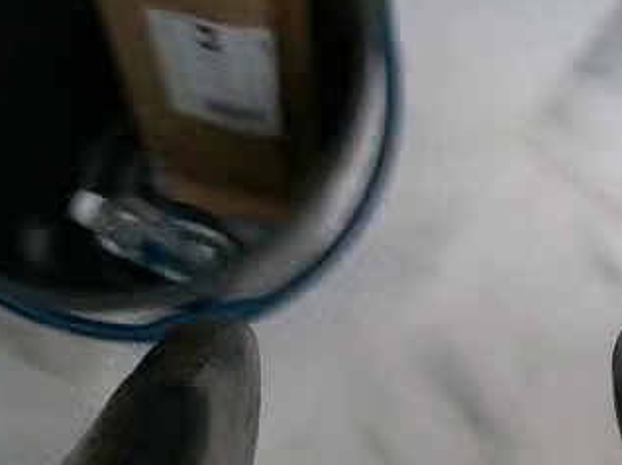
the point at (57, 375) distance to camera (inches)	26.9
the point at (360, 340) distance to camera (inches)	26.9
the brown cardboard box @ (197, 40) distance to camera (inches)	21.9
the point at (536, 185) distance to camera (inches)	27.0
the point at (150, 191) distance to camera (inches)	27.4
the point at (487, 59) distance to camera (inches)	27.8
